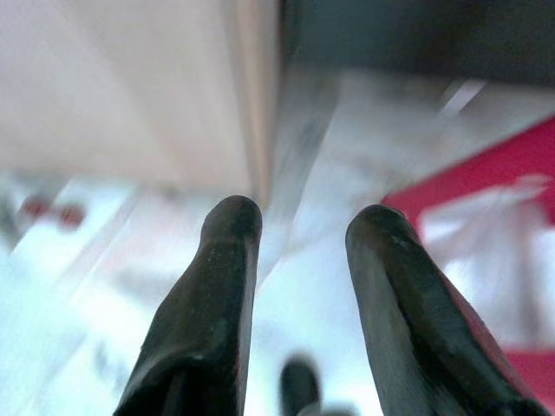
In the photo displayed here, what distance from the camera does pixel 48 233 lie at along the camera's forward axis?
66.4 centimetres

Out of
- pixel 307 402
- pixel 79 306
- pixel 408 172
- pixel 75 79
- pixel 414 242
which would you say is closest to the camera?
pixel 414 242

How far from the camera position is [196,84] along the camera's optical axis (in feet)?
0.96

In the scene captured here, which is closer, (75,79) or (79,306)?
(75,79)

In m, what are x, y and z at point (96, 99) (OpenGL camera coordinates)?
(-0.171, 0.104, -0.330)

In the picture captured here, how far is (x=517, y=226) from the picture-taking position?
1.168 ft

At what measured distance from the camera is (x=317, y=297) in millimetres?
636

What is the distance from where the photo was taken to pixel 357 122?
79.4 cm

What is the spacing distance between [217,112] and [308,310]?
16.47 inches

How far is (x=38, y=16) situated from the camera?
23.4 cm

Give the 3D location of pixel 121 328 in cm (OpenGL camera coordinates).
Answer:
(-27.6, -21.0, -62.0)

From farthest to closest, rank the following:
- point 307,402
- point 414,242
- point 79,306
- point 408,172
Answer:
point 408,172 > point 79,306 > point 307,402 > point 414,242

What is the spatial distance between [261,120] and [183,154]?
119mm

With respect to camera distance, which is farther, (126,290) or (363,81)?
(363,81)

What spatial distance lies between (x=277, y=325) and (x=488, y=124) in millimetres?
664

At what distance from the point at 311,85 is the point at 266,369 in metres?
0.61

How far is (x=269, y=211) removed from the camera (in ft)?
2.24

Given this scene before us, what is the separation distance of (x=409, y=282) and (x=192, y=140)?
0.36 m

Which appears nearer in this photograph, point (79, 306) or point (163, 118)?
point (163, 118)

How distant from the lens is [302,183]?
716mm

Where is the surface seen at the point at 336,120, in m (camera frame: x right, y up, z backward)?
(0.131, 0.198, -0.789)

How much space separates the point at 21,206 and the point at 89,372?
34.2cm

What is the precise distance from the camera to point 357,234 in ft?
0.32
